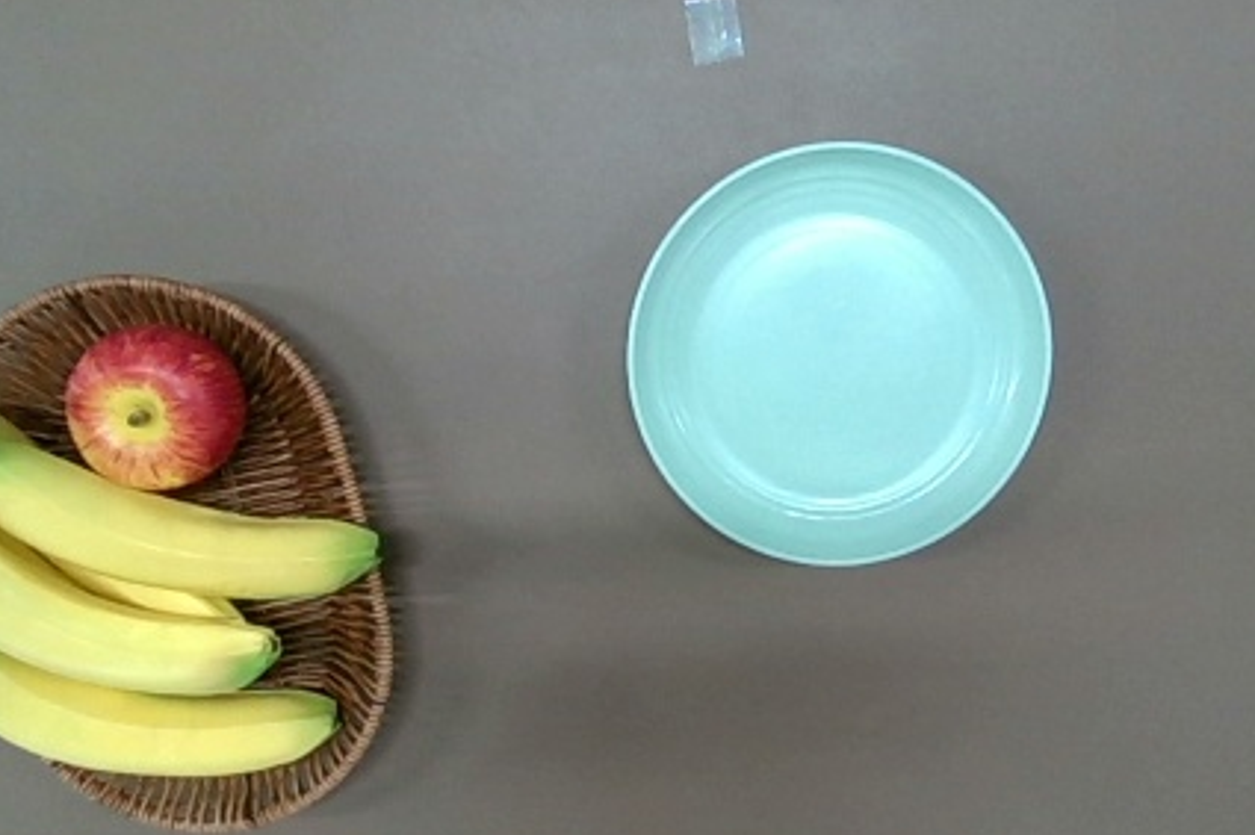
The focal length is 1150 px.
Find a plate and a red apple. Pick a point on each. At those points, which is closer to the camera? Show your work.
Plate: at (837, 361), depth: about 55.4 cm
Red apple: at (155, 393), depth: about 49.9 cm
Comparison: 49.9 < 55.4
Answer: red apple
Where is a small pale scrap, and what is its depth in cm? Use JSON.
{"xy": [713, 16], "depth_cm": 53.2}
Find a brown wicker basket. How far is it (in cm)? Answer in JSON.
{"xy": [293, 467], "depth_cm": 56.5}
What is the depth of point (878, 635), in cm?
58.1
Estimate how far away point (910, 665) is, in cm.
58.3
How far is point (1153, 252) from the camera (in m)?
0.544
